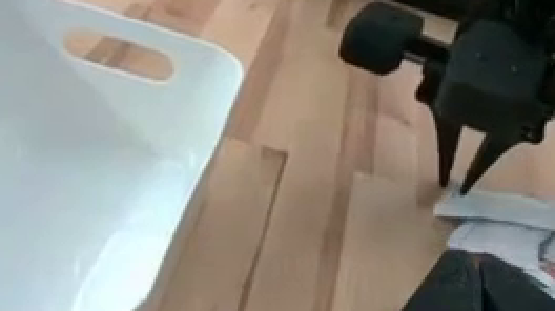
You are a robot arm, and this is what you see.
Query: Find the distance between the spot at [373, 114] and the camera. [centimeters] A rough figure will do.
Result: 50cm
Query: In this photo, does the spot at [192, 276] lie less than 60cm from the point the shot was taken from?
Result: yes
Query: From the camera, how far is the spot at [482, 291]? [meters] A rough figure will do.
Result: 0.09m
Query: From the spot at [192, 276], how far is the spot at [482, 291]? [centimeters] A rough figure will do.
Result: 28cm
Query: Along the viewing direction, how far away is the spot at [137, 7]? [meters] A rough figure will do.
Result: 0.55m
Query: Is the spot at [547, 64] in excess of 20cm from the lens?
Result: yes
